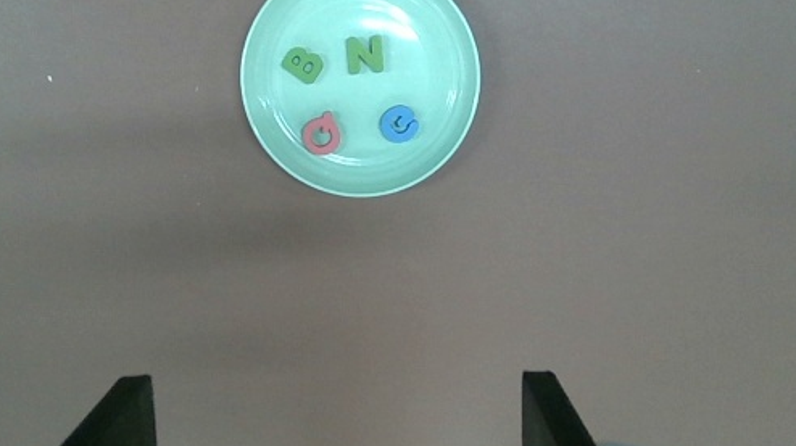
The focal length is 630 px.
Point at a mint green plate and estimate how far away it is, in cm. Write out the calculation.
Position in the image: (360, 73)
Edge pixels: (240, 76), (479, 76)
Size in the image = 479 − 240 = 239 px
Actual size ≈ 19.8 cm
Depth = focal length × actual size ÷ size in the image = 630 × 19.8 ÷ 239 = 52.2 cm
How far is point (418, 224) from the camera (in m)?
0.563
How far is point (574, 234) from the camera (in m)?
0.562
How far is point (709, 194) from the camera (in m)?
0.552
